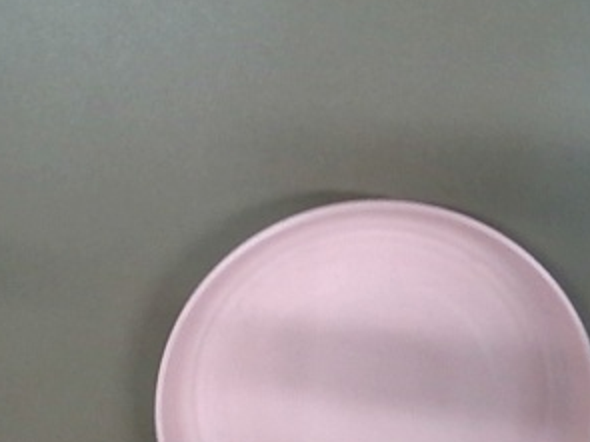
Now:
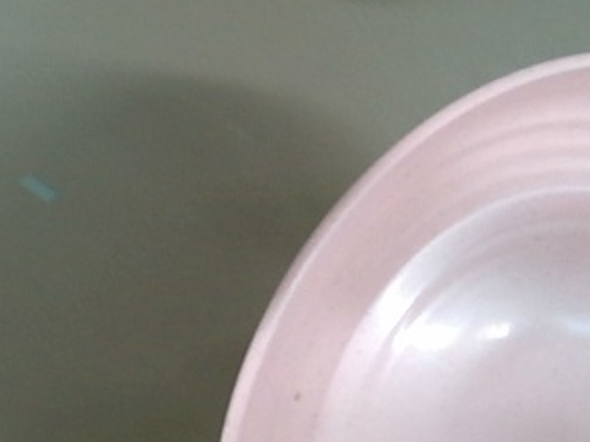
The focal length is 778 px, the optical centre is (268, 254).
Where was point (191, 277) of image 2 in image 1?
out of view
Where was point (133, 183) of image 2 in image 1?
out of view
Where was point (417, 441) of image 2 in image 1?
out of view
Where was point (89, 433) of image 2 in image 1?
out of view
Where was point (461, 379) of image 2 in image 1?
out of view
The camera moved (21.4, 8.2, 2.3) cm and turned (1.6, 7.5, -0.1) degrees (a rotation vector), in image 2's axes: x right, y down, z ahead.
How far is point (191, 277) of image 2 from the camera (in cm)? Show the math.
In image 1: out of view, so can't triangulate
Estimated depth ≈ 36.9 cm
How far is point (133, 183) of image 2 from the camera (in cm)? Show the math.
In image 1: out of view, so can't triangulate
Estimated depth ≈ 35.8 cm
